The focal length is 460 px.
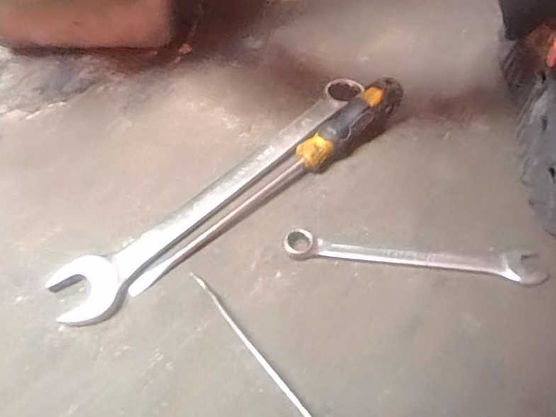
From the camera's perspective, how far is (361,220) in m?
0.322

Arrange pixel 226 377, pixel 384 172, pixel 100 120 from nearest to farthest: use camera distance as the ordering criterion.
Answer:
1. pixel 226 377
2. pixel 384 172
3. pixel 100 120

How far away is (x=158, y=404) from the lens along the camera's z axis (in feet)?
0.829

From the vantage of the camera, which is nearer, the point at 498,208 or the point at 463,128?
the point at 498,208

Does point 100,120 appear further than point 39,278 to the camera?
Yes

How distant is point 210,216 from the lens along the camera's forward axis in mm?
324

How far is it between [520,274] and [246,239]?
17.7 cm

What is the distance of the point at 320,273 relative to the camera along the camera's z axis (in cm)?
29.8

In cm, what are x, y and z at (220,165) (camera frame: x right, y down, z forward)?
(-4.5, -3.4, 36.0)

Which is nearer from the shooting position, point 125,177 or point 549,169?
point 549,169

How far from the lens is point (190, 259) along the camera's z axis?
1.010ft

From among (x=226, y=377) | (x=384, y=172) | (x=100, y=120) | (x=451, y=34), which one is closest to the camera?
(x=226, y=377)

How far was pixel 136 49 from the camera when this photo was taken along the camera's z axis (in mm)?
454

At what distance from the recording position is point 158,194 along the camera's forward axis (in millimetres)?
345

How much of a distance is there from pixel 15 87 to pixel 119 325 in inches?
10.95

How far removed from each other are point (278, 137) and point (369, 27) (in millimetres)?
197

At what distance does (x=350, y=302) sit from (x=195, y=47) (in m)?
0.311

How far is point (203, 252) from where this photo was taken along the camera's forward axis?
0.311m

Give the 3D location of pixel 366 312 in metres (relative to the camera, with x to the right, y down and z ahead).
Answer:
(0.054, 0.064, 0.281)

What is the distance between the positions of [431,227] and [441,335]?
0.078 m

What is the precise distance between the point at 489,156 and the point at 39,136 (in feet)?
1.209

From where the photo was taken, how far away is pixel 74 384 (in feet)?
0.859

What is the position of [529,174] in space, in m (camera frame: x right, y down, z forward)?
(0.178, -0.024, 0.320)
